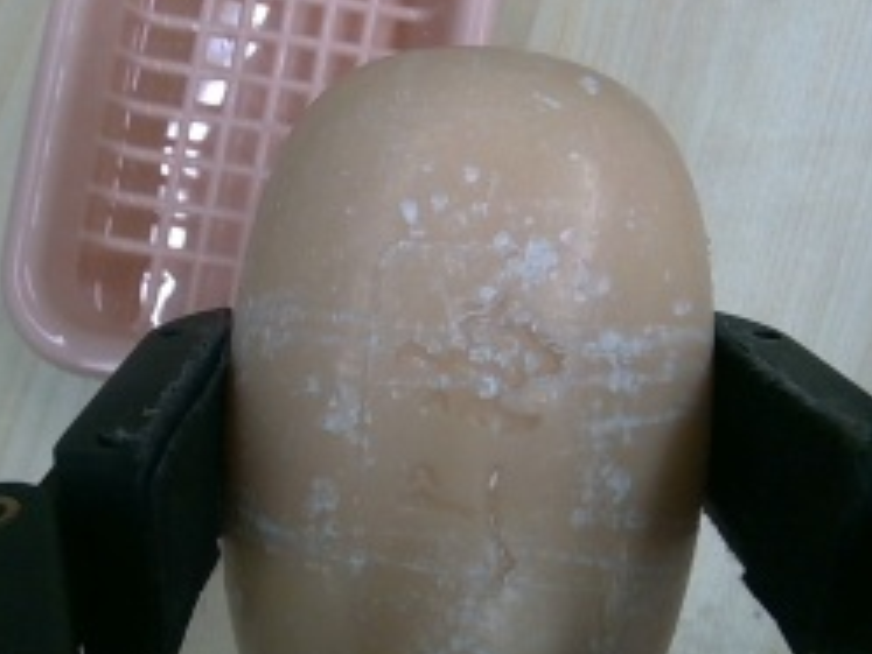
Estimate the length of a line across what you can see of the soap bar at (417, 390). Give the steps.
Physical span: about 5.2 cm
Endpoints: (234, 384), (706, 400)
Span in pixels = sqrt((706 - 234)^2 + (400 - 384)^2) = 472 px
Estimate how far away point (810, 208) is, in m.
0.172
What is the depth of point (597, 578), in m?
0.076
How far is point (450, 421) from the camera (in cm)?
7.4
